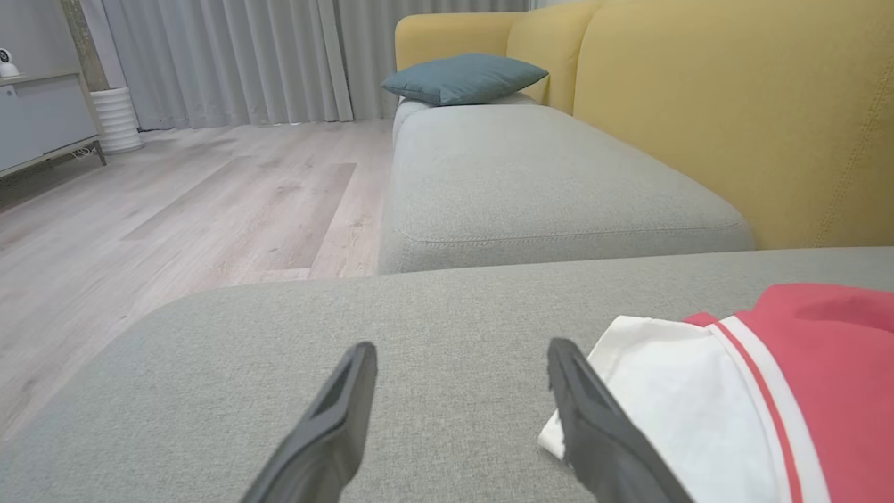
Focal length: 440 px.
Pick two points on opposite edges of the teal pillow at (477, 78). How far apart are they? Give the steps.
Real size ≈ 65.9 cm
Edges: (381, 84), (547, 74)
Size in the image = √((547 − 381)² + (84 − 74)²) = 166 px
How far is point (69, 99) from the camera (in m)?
2.189
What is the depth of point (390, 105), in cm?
345.9
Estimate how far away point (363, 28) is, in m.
3.190
